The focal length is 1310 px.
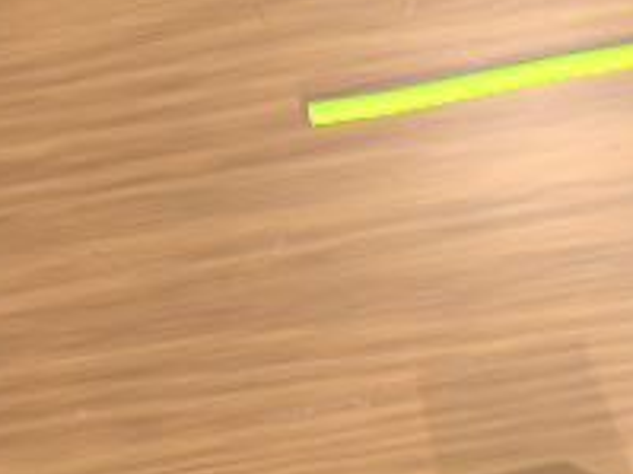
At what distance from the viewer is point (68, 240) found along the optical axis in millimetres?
347

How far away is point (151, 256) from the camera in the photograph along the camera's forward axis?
345 mm

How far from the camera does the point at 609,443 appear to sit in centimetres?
33.9

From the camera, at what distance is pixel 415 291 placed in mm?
339

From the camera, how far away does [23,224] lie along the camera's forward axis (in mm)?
348
